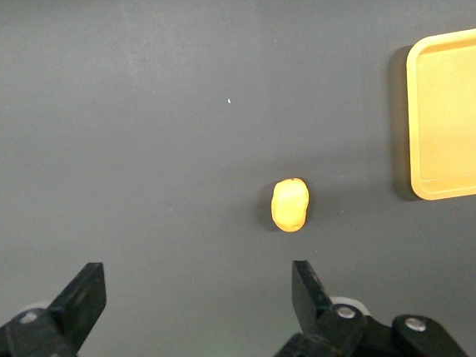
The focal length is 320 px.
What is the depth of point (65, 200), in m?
0.590
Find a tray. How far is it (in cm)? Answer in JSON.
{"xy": [414, 124], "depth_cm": 51.6}
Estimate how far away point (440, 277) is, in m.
0.607
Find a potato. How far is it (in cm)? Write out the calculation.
Position in the image: (291, 204)
Edges: (290, 179), (290, 232)
Apparent size = 232 − 179 = 53 px
Physical size ≈ 9.0 cm
Distance = focal length × physical size ÷ apparent size = 320 × 9.0 ÷ 53 = 54.3 cm
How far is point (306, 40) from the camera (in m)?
0.512
